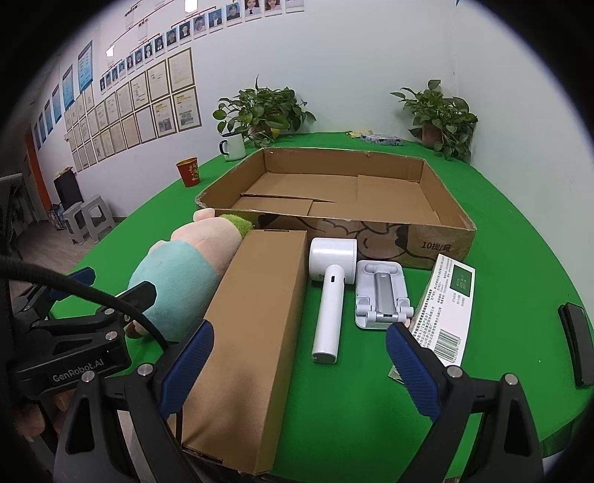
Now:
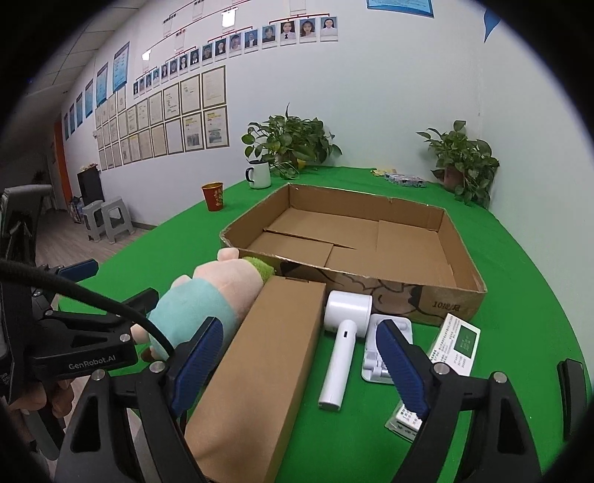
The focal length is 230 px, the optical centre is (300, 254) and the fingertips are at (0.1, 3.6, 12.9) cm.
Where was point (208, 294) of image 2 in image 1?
[184, 253]
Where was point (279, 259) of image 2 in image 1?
[257, 213]
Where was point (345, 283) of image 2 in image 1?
[326, 229]
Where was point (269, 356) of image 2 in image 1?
[252, 309]
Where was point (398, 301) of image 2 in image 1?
[385, 243]
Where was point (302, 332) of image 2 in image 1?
[287, 283]
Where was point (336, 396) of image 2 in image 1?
[330, 347]
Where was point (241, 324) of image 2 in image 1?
[220, 281]
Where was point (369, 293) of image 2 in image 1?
[353, 237]
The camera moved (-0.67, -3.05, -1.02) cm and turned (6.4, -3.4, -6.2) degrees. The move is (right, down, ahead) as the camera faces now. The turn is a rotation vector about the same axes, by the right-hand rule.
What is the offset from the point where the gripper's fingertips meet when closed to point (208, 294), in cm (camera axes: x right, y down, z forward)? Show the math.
Same point in image 1: (184, 253)
Lens distortion: too large to triangulate
Estimated depth ≈ 22.2 cm
Right of the camera ≈ -9.5 cm
Down from the camera ≈ 4.1 cm
Offset = (right, down, depth) − fingertips = (-9.5, 4.1, 22.2) − (0.1, 3.6, 12.9) = (-9.6, 0.5, 9.3) cm
If I closed now, would that point be between the fingertips? no
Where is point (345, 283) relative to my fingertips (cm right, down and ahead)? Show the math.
Same point in image 1: (326, 229)
Lens distortion: small
Corrected for the turn = (326, 229) rotated by (-6.4, 3.4, 6.2) degrees = (341, 258)
Shift in y = 258 − 283 = -25 px
Pixels from centre = 258 − 254 = 4 px
Depth = (focal length × move down − pixels from centre × move ahead) / shift = (230 × (-3.05) − 4 × (-1.02)) / (-25) = (-701.5 − (-4.08)) / (-25) = -697.42 / (-25) = 27.9 cm
Right of the camera = (x − centre x) × depth / focal length = (345 − 300) × 27.9 / 230 = 5.5 cm
Down from the camera = (y − centre y) × depth / focal length = (283 − 254) × 27.9 / 230 = 3.5 cm
Offset = (right, down, depth) − fingertips = (5.5, 3.5, 27.9) − (0.1, 3.6, 12.9) = (5.4, -0.1, 15.0) cm
If I closed now, would that point be between the fingertips? no
